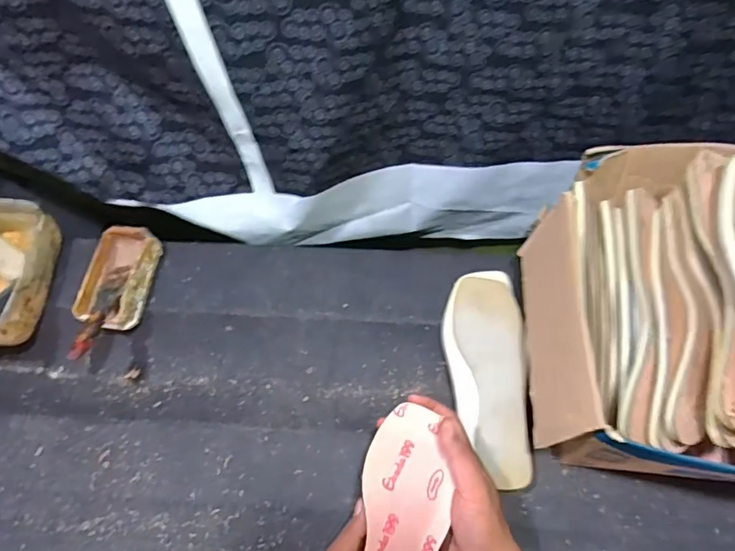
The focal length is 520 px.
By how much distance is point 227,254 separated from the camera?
0.700m

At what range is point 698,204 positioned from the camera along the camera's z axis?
44.3cm

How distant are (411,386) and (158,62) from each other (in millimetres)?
483

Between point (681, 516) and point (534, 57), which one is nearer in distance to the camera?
point (681, 516)

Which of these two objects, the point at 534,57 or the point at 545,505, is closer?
the point at 545,505

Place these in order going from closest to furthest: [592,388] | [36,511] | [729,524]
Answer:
[592,388] → [729,524] → [36,511]

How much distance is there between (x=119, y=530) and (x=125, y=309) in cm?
24.9

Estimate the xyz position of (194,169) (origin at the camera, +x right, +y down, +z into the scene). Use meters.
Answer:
(-0.250, -0.152, 0.766)

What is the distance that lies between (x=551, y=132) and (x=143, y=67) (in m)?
0.537

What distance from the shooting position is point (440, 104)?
2.283 feet

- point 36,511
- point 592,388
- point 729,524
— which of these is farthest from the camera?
point 36,511

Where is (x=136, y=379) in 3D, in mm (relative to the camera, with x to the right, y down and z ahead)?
(-294, 134, 670)

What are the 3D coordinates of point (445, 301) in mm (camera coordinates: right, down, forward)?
(98, 32, 637)

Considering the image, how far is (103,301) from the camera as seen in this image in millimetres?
631

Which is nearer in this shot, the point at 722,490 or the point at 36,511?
the point at 722,490

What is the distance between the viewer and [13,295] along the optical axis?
2.061 feet

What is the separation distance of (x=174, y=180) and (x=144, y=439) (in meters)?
0.364

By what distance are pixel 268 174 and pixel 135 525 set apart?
1.574 feet

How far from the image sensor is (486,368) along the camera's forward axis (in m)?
0.581

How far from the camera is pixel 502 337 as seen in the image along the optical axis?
23.29 inches

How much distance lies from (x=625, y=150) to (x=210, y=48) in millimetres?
462

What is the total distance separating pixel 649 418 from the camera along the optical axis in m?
0.453

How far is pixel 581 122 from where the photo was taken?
2.350 ft
